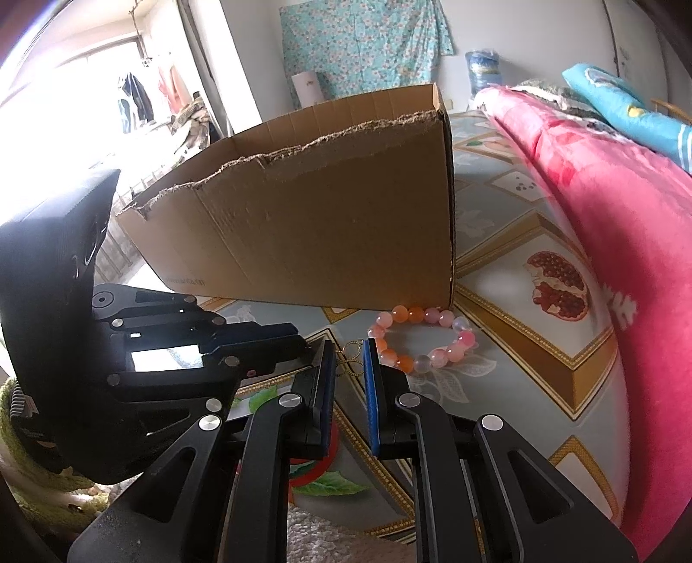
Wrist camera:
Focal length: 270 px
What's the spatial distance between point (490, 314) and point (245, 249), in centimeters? About 15.5cm apart.
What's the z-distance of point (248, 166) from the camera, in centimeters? I'd say 11.0cm.
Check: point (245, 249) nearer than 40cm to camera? yes
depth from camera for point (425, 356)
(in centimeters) Roughly 12.9cm from the viewpoint.
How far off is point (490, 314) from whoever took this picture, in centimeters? Around 14.2cm.
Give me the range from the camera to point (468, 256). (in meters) 0.180m, roughly.
